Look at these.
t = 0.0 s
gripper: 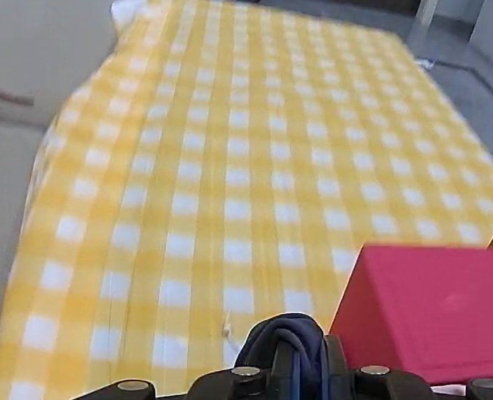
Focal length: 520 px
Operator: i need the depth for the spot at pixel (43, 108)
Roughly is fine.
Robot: roughly 66 cm
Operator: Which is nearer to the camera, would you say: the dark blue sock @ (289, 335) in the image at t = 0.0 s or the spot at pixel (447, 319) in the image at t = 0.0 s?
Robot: the dark blue sock @ (289, 335) in the image at t = 0.0 s
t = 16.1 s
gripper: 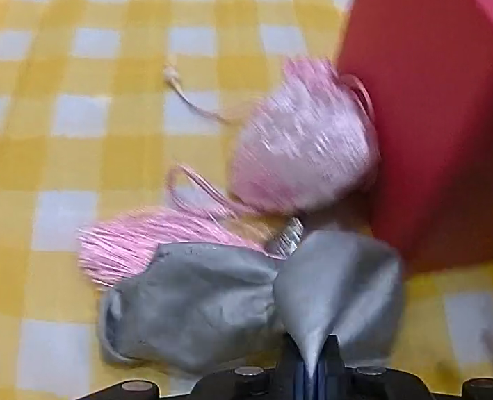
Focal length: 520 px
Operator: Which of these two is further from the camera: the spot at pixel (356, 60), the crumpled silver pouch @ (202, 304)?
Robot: the spot at pixel (356, 60)
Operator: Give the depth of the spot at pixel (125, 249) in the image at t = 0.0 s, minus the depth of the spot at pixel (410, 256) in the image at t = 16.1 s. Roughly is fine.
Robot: 27 cm
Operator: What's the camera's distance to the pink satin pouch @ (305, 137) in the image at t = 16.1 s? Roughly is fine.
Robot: roughly 20 cm
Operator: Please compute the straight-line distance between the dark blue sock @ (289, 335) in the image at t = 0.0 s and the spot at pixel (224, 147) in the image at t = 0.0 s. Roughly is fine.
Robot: roughly 50 cm
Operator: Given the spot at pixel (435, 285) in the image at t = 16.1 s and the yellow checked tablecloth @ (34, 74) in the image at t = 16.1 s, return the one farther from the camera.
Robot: the yellow checked tablecloth @ (34, 74) in the image at t = 16.1 s
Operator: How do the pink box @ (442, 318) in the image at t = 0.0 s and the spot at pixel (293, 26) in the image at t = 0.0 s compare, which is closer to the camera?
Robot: the pink box @ (442, 318) in the image at t = 0.0 s
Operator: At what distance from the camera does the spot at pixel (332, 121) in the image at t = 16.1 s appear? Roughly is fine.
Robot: roughly 20 cm
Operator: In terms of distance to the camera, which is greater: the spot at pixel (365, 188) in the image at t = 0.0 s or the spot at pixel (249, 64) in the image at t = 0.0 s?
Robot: the spot at pixel (249, 64) in the image at t = 0.0 s
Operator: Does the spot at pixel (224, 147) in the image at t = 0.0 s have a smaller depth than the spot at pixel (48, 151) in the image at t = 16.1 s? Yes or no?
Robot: no
